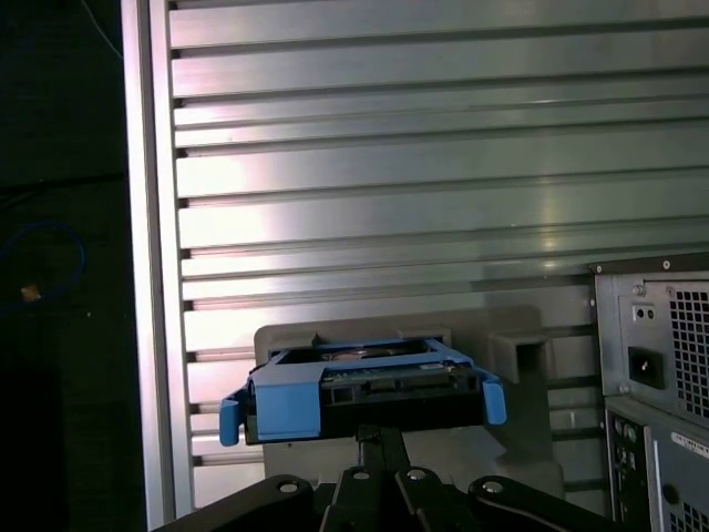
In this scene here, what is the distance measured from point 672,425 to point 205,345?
0.317 m

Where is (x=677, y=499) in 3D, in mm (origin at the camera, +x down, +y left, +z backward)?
(135, -192, -258)

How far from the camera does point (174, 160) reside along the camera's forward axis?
1.121ft

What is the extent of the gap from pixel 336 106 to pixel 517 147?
146mm

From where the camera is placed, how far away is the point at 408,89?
343mm

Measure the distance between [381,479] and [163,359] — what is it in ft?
0.915

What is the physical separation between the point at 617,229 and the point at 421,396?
0.254 metres

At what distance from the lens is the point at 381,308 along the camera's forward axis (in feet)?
1.107

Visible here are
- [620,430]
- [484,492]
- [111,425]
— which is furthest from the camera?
[111,425]

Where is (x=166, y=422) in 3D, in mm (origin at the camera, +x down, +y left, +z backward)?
(118, 146, -338)

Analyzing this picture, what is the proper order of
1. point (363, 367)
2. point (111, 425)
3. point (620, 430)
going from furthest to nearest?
point (111, 425) > point (620, 430) > point (363, 367)

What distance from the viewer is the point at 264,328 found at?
1.095 feet

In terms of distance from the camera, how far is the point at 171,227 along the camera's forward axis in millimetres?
338

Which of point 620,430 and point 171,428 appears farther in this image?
point 171,428

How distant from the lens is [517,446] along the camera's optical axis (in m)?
0.330

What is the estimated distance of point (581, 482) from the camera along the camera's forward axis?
0.334 m

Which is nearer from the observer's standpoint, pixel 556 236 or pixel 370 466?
pixel 370 466

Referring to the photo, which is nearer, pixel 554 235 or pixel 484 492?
pixel 484 492

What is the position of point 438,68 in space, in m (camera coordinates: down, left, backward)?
(-0.160, -0.065, -0.343)

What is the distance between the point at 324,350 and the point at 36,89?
4.325 feet

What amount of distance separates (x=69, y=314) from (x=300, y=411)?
1.193 meters

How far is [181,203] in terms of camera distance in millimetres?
341

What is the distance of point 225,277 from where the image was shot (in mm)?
339
